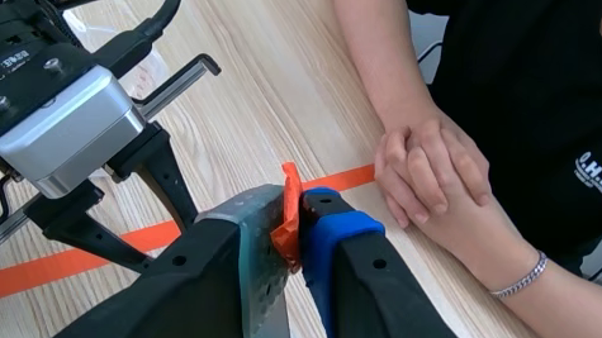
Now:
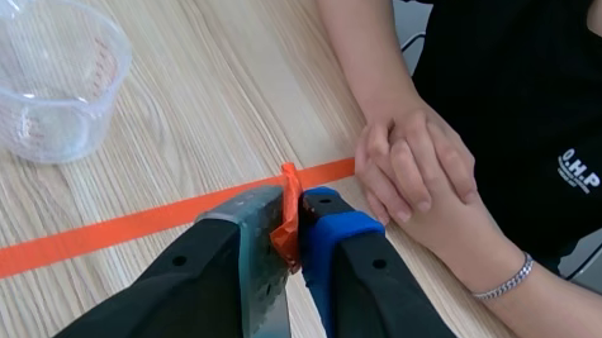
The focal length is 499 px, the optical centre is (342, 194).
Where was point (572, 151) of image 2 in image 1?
[588, 153]
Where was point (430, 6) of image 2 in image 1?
[446, 18]
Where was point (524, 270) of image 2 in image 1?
[538, 268]
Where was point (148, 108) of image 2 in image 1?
[183, 123]
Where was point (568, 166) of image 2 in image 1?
[584, 168]
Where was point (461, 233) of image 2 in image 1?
[477, 234]
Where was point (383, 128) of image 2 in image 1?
[400, 135]
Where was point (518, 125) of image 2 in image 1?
[533, 130]
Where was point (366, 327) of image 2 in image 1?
on the gripper
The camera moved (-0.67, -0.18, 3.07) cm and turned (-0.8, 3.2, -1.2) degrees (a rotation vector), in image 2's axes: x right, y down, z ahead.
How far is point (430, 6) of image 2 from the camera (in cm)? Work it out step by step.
Match in image 1: (446, 18)
Lens distortion: small
Corrected for the turn = (446, 18) rotated by (0.8, -3.2, 1.2) degrees = (421, 14)
Parallax in x = 421 - 430 = -9 px, too small to triangulate
Estimated depth: about 83.1 cm
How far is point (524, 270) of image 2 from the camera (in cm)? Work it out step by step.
Match in image 1: (538, 268)
Lens distortion: small
Corrected for the turn = (538, 268) rotated by (0.8, -3.2, 1.2) degrees = (505, 263)
Parallax in x = 505 - 524 = -19 px
Pixels from centre = 505 - 342 = 163 px
Depth = (focal length * move right - pixels from centre * move ahead) / parallax = (499 * (-0.67) - 163 * 3.07) / (-19) = (-334.33 - 500.41) / (-19) = -834.74 / (-19) = 43.9 cm
